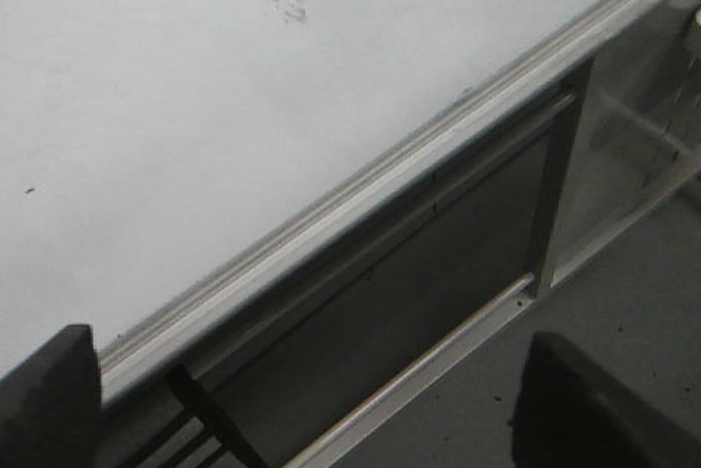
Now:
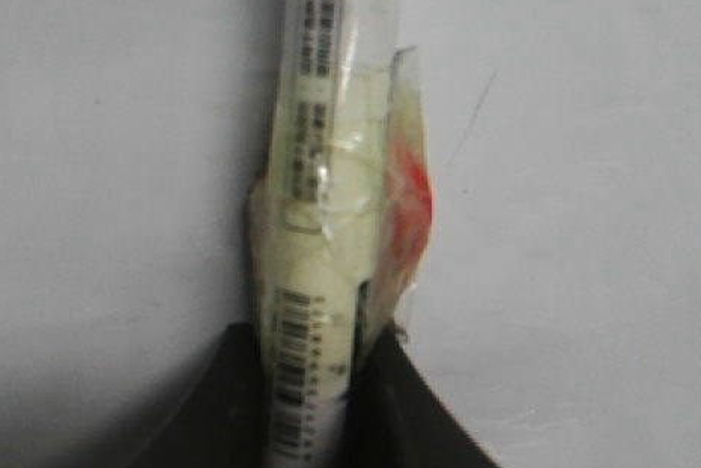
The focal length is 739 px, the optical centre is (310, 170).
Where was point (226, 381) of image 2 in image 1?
on the gripper
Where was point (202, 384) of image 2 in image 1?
on the gripper
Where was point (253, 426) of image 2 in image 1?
on the gripper
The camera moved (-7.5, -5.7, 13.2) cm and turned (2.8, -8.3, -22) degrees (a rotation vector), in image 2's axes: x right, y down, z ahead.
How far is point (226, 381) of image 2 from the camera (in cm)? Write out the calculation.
Same point in image 1: it moves with the camera, so can't triangulate
Depth by eye ≈ 9.5 cm
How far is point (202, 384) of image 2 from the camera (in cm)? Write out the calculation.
Same point in image 1: it moves with the camera, so can't triangulate
Depth by eye ≈ 9.4 cm
